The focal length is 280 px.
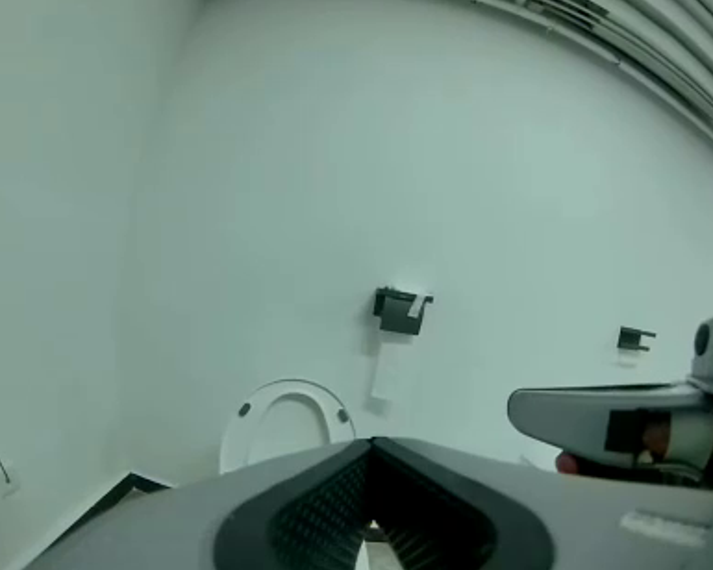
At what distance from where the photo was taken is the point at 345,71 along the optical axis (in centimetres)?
96.2

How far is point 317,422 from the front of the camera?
70.8cm

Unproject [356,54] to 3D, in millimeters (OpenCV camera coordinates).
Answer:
(-1, -932, 963)

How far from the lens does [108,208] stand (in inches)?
32.42

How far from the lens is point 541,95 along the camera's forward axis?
970mm

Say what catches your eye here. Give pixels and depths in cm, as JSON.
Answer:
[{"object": "raised seat", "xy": [286, 421], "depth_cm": 68.5}]

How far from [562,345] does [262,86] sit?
158.0cm

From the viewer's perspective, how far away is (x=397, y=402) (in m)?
0.955

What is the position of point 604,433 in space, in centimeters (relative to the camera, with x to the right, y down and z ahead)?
(10.5, 6.1, 8.5)

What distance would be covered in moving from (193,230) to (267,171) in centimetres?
35.0

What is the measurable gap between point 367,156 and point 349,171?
3.42 inches

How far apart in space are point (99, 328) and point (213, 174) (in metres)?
0.731

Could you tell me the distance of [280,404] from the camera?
68.9cm

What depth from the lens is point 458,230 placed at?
0.964m

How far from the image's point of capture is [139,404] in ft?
3.093
